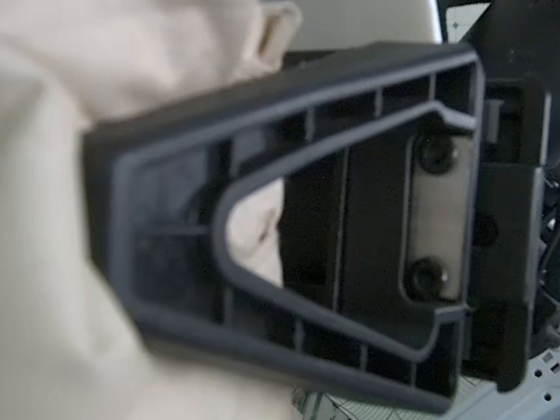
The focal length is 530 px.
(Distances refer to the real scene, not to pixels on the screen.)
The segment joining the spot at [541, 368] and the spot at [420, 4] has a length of 38 cm.
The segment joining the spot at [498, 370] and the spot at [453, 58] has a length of 6 cm.
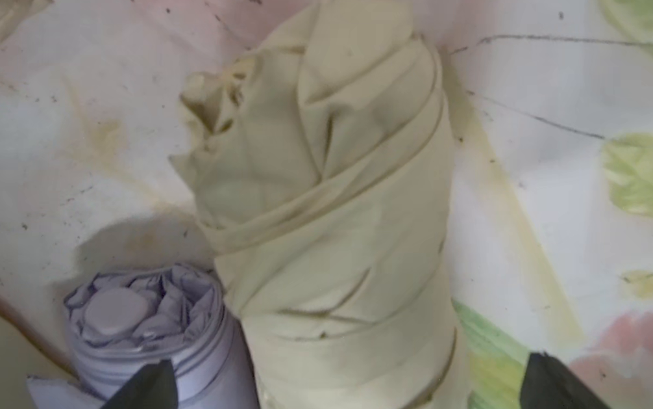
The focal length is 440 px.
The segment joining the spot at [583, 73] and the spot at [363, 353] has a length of 9 cm.
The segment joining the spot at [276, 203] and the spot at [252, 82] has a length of 2 cm.
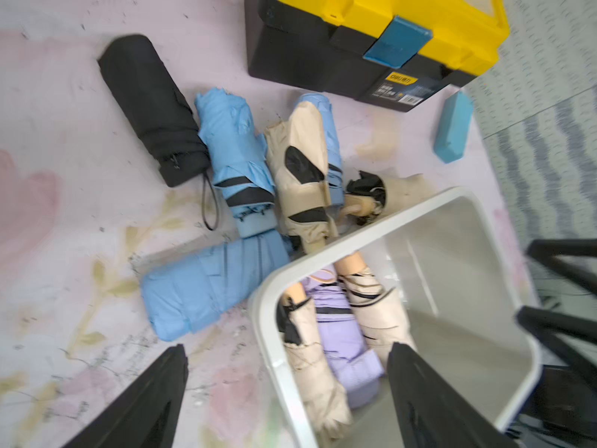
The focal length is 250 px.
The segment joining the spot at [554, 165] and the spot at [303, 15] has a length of 65 cm.
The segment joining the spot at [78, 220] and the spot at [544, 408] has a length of 62 cm.
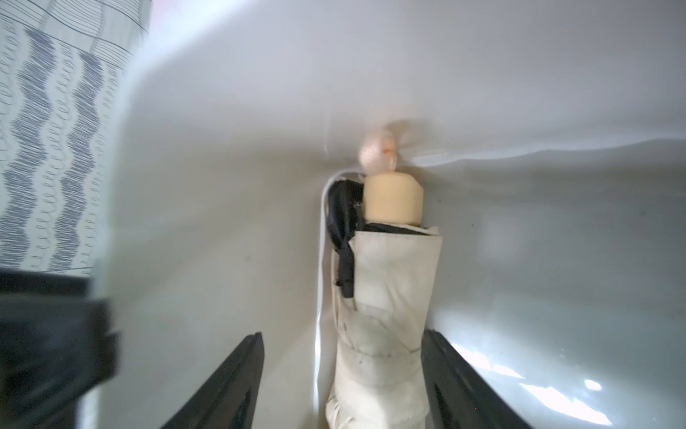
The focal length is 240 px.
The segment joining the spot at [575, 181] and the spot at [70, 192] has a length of 66 cm.
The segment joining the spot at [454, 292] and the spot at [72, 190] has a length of 61 cm.
